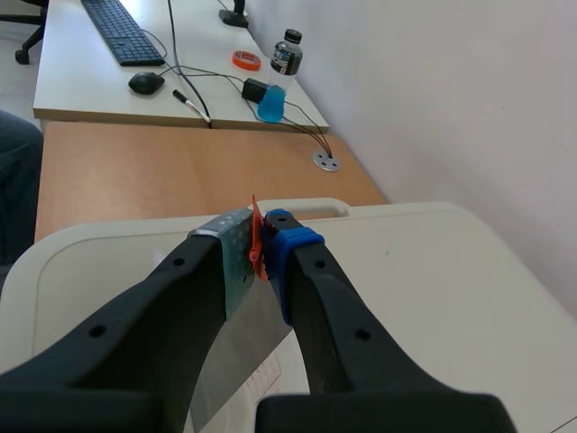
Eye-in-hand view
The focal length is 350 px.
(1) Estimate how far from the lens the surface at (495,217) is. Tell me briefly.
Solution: The range from the camera to the surface at (495,217) is 62.0 cm.
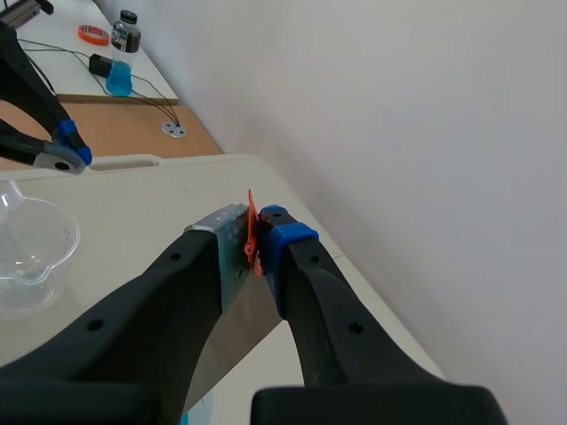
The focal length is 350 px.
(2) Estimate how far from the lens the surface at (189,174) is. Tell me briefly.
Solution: The range from the camera to the surface at (189,174) is 56.0 cm.
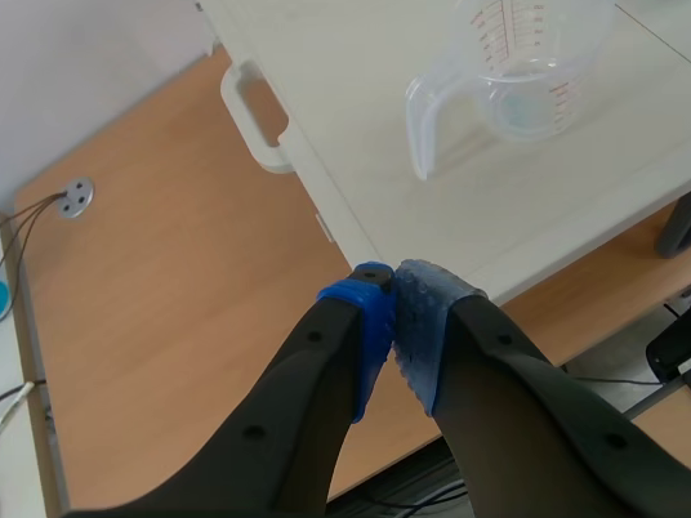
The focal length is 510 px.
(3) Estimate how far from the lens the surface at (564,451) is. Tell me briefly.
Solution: The range from the camera to the surface at (564,451) is 6.4 cm.
